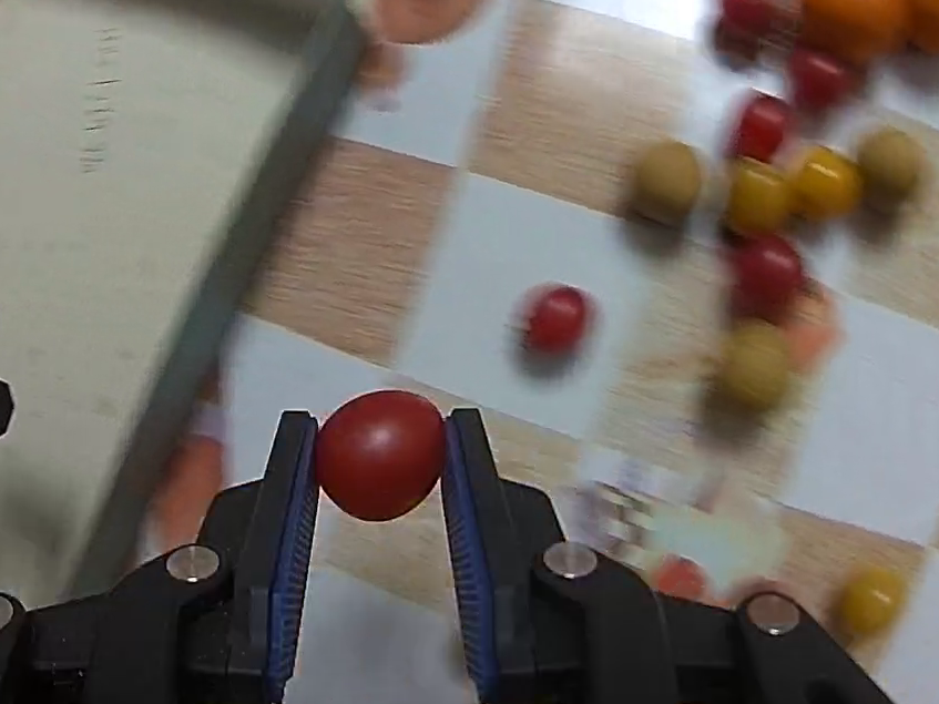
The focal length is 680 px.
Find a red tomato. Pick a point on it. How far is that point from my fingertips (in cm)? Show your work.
Where the fingertips would meet: at (381, 451), depth ≈ 12.9 cm
Red tomato: at (377, 452), depth ≈ 10.8 cm
Ahead = object depth − fingertip depth = 10.8 − 12.9 = -2.1 cm
Right of the fingertips ≈ -0.1 cm
Down from the fingertips ≈ -0.6 cm
Total distance = √(ahead² + right² + down²) = √((-2.1)² + (-0.1)² + (-0.6)²) = 2.2 cm
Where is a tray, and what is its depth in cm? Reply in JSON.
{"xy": [83, 170], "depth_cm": 24.8}
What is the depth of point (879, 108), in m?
0.17
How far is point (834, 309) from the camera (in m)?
0.17
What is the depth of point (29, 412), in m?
0.24
